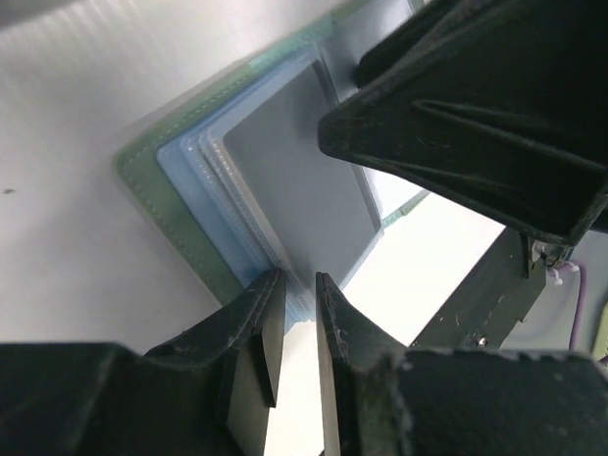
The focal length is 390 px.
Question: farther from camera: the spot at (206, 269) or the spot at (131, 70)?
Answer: the spot at (206, 269)

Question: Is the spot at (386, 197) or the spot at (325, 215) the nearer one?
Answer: the spot at (325, 215)

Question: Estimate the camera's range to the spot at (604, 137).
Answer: about 9.0 centimetres

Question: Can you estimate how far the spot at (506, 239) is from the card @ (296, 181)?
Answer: about 24.0 centimetres

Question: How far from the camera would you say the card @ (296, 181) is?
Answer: about 14.8 centimetres

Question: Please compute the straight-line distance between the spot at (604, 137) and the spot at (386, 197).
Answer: about 11.0 centimetres

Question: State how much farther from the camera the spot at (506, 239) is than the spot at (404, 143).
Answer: about 19.9 centimetres

